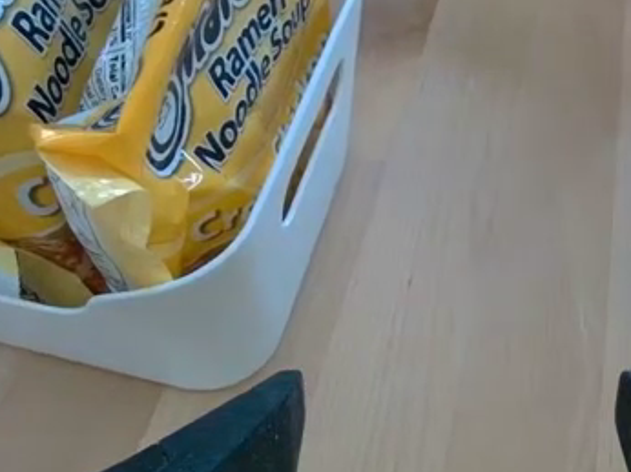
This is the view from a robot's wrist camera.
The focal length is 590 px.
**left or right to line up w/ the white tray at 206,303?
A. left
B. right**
A

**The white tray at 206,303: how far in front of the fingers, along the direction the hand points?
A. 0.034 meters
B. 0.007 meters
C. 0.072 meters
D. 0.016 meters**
A

